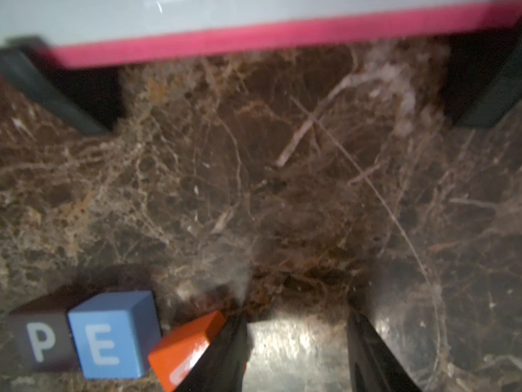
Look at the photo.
Prompt: Shift the hand to face the cube at (38, 321): how much over and up or down?
Response: 11.4 cm to the left / 0.0 cm up

Prompt: Check whether the block at (114, 322) sits less than 3 cm away from the jaw tips.
Response: no

